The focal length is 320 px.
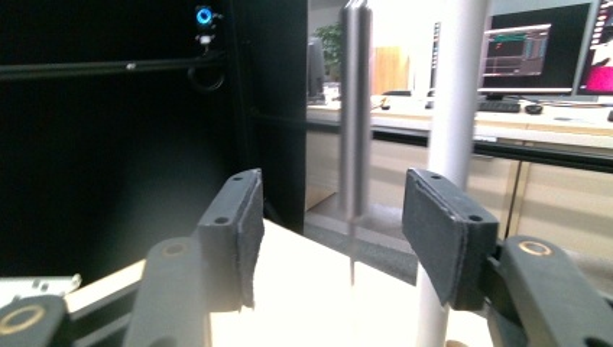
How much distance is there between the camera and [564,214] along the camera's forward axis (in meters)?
1.194

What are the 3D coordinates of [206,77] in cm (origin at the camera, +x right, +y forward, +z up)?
(-49.2, 154.4, 47.2)

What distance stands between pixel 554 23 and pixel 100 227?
2.046m

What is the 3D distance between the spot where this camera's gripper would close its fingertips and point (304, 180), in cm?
142.2

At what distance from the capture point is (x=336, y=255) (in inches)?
24.15

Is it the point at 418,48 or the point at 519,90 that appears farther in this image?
the point at 418,48

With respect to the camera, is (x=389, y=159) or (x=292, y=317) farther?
(x=389, y=159)

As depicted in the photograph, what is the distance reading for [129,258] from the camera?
4.599 feet

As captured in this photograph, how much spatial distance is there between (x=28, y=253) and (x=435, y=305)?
4.704ft

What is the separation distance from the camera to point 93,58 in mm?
1172

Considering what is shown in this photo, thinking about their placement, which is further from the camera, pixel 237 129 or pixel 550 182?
pixel 237 129

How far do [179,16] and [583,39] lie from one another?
5.513ft

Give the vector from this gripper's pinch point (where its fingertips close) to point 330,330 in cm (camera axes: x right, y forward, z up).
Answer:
(2.6, 33.4, -21.8)

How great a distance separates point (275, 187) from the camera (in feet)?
5.427

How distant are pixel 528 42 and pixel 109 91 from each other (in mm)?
1762

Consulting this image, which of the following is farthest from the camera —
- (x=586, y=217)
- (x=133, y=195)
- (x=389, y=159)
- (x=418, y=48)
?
(x=418, y=48)

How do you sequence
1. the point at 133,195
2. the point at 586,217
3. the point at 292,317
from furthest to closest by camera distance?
the point at 133,195
the point at 586,217
the point at 292,317

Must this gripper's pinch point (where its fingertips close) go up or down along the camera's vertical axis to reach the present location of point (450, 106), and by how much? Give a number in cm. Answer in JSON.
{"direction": "up", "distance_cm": 3.6}

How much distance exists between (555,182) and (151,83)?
1678 mm

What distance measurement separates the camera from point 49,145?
43.59 inches

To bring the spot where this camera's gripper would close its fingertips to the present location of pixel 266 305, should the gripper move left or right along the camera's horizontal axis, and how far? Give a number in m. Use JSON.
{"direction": "left", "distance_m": 0.071}

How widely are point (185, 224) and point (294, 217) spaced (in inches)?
21.82

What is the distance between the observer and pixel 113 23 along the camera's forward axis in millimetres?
1213

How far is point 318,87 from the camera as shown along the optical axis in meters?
2.229

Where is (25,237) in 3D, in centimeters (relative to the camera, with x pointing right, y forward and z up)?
(-98.7, 109.7, -22.8)

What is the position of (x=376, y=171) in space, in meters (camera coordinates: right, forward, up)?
(0.370, 1.646, 0.010)

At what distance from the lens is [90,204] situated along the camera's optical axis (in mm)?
1241
